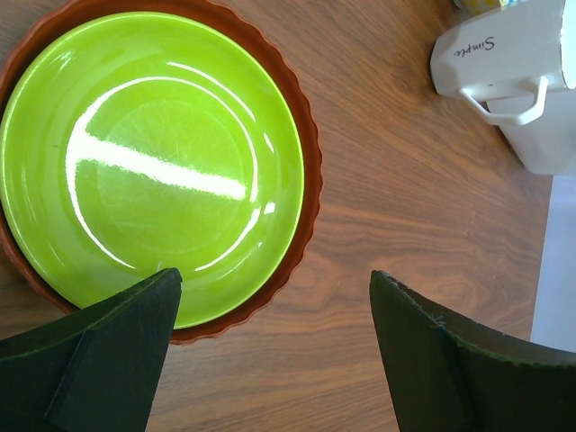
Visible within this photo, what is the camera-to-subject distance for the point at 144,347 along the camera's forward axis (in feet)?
0.36

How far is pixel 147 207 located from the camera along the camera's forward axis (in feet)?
0.56

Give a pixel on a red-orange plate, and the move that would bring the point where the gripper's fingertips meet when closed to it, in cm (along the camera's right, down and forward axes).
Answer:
(301, 243), offset (1.3, -0.9, 7.8)

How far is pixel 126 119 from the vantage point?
16.2cm

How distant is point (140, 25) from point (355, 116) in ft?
0.58

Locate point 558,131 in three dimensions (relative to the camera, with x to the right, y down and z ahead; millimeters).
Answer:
(323, -106, 423)

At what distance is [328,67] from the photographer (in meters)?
0.26

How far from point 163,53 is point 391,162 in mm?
220

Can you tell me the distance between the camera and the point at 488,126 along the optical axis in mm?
471

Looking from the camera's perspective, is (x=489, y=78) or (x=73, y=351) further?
(x=489, y=78)

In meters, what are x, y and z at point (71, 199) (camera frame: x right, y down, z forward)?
(-0.094, -0.008, 0.147)

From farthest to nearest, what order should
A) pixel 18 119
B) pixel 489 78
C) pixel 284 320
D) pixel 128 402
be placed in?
pixel 489 78 → pixel 284 320 → pixel 18 119 → pixel 128 402

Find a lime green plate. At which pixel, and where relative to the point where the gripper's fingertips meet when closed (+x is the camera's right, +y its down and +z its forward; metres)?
(153,153), offset (-0.061, -0.057, 0.024)

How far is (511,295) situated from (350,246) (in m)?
0.47

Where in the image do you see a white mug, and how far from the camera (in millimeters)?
(512, 71), 294 millimeters

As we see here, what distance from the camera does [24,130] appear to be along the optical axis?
129 millimetres

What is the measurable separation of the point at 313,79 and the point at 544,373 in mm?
235

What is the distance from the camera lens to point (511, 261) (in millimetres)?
589

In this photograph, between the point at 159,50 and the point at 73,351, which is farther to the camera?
the point at 159,50

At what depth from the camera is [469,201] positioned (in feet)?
1.47
